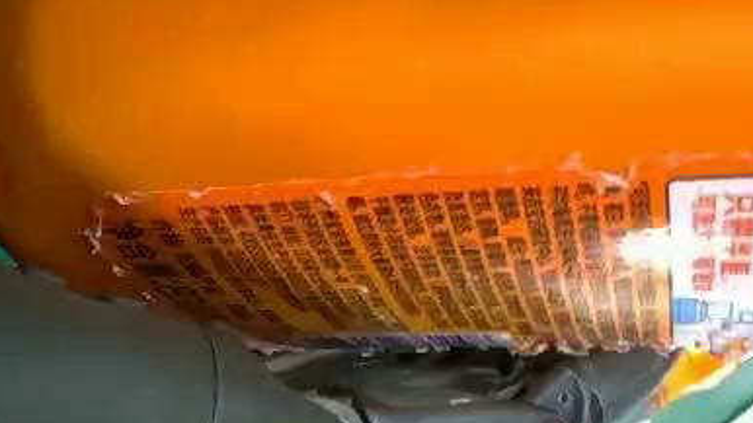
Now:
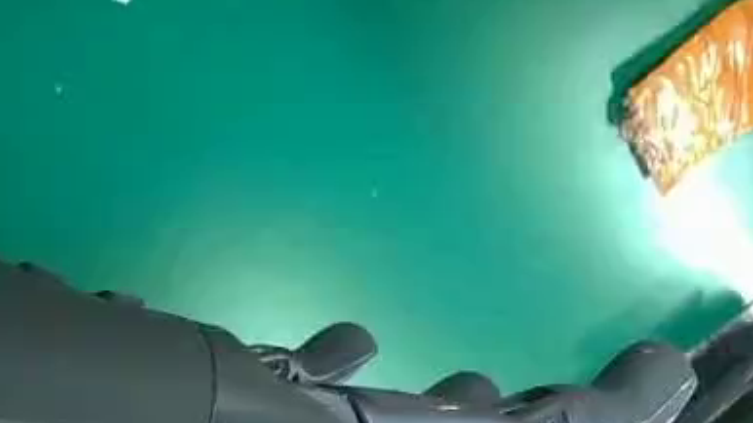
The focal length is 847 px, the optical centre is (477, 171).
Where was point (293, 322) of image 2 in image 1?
out of view
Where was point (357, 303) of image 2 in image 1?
out of view
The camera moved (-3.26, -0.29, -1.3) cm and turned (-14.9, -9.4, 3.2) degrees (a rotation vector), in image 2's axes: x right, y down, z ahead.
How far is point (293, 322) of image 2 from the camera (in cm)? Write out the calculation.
Match in image 1: out of view, so can't triangulate
Depth by eye ≈ 43.3 cm
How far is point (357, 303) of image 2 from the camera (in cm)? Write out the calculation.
Match in image 1: out of view, so can't triangulate
Depth by eye ≈ 45.5 cm
